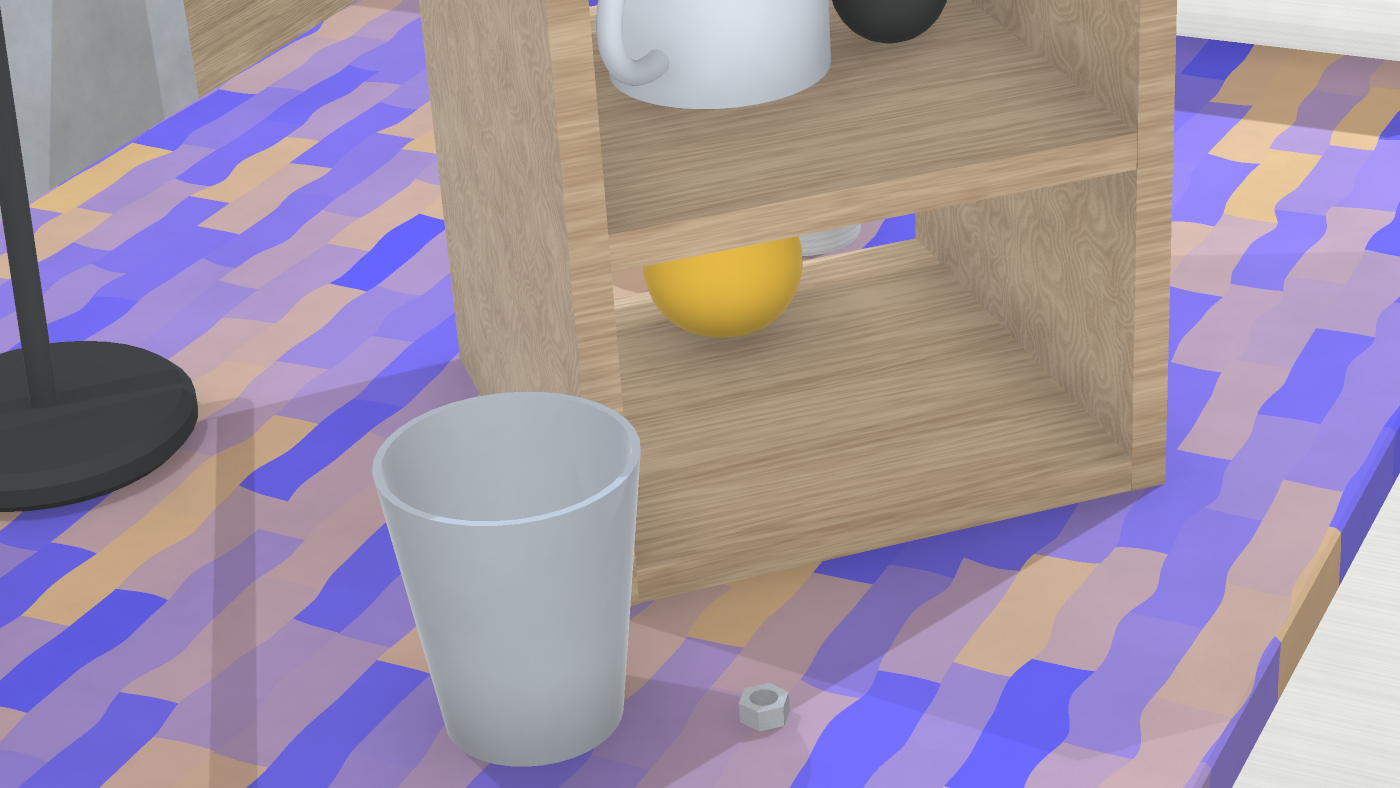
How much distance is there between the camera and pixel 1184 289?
1.243m

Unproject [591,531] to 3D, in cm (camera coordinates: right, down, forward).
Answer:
(-3.6, 4.6, 90.3)

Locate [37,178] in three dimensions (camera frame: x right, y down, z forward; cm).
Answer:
(-42.9, -13.9, 176.1)

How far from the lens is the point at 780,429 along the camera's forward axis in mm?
1121

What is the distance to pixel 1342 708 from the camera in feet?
5.489

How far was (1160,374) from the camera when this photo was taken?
3.505 feet

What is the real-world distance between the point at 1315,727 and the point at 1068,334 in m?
0.656

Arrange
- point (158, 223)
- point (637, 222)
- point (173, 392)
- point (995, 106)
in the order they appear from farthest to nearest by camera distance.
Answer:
point (158, 223) → point (173, 392) → point (995, 106) → point (637, 222)

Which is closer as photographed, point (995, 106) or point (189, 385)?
point (995, 106)

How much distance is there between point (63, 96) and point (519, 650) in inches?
37.91

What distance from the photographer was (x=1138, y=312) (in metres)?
1.052

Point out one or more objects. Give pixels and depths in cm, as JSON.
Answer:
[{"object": "cup", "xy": [518, 583], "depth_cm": 90.2}]

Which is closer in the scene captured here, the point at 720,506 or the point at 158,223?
the point at 720,506

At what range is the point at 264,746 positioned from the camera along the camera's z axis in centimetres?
97.1

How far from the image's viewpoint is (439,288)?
129.1cm

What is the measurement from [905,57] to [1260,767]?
77.6cm

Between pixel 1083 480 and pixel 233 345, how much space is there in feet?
1.341

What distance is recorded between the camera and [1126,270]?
1.051 m
